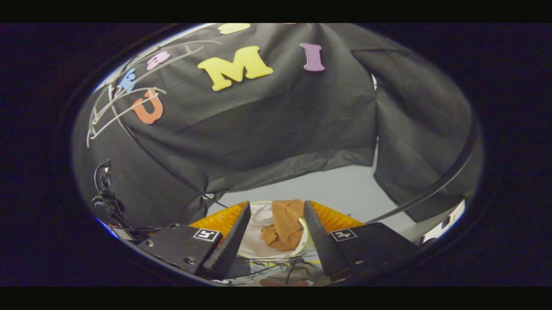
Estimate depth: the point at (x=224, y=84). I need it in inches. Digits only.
27

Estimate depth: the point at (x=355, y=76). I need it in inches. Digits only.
23

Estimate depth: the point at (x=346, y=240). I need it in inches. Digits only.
3

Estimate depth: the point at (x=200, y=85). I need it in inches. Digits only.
25

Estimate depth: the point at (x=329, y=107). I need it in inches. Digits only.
33

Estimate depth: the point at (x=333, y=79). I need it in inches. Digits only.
26

